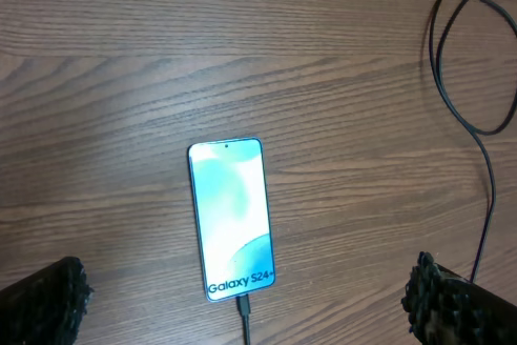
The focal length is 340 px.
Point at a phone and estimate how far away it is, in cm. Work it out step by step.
Location: (225, 161)
Edges: (223, 140), (242, 293)
Size in the image = √((242 − 223)² + (293 − 140)²) = 154 px
Physical size ≈ 15.7 cm
Distance from the camera = focal length × physical size ÷ size in the image = 340 × 15.7 ÷ 154 = 34.7 cm
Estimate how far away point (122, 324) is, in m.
0.316
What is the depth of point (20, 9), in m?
0.280
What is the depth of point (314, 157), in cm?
38.4
